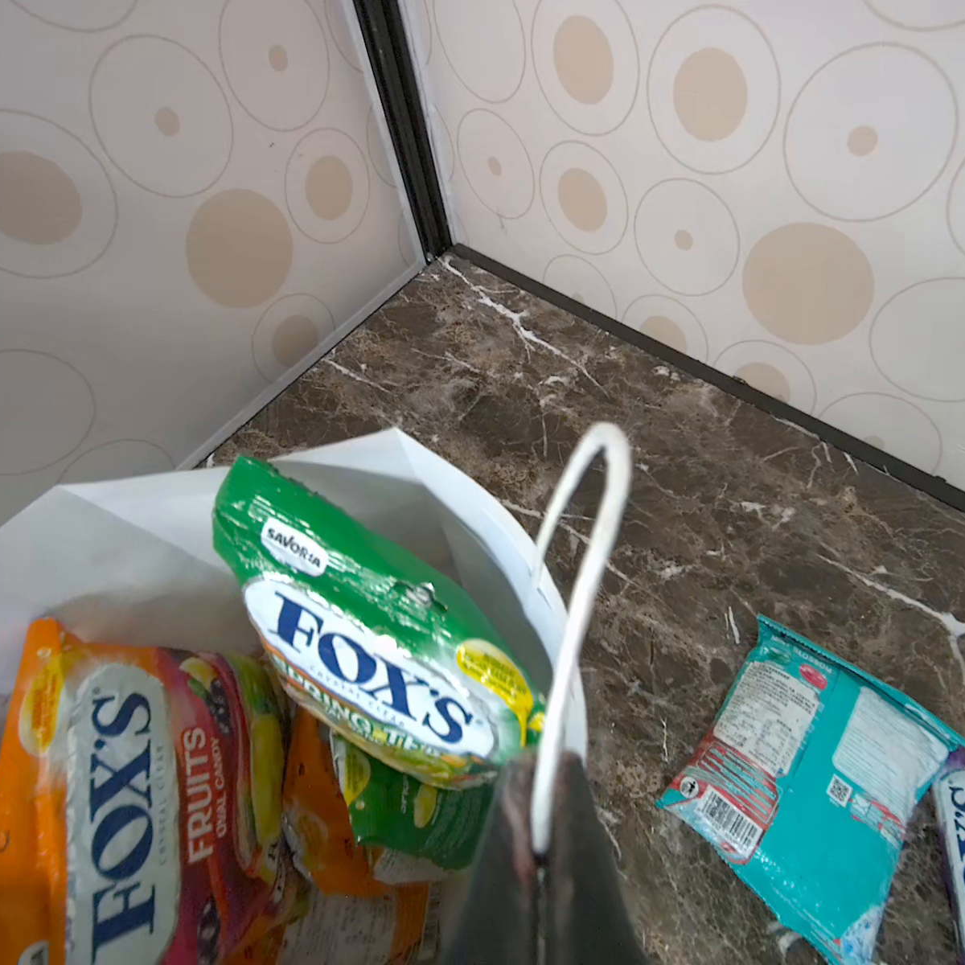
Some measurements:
Seen from the camera, does reaching the orange packet at (x=134, y=866) from its right put the hand between the teal packet at (x=804, y=778) and the orange packet at (x=134, y=866)?
Yes
If the green packet at (x=386, y=651) tows the orange packet at (x=134, y=866) behind it, which way is the pair heading in the image, left or right?
Right
If the image were rotated 180 degrees in its own plane, which side of the teal packet at (x=804, y=778) would the green packet at (x=386, y=651) be on, left or right?
Right
